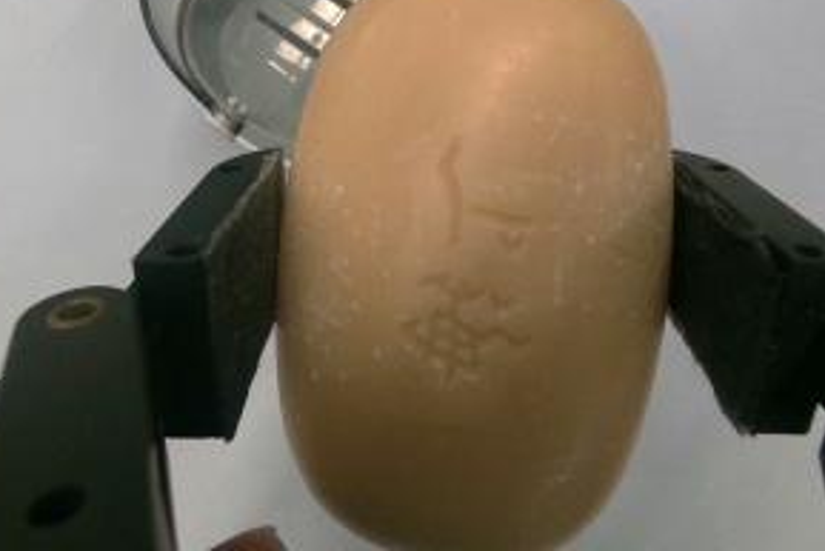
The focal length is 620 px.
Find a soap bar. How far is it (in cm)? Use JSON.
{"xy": [475, 229], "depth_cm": 8.1}
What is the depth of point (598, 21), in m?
0.093
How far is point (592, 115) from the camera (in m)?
0.086
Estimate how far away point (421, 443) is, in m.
0.082
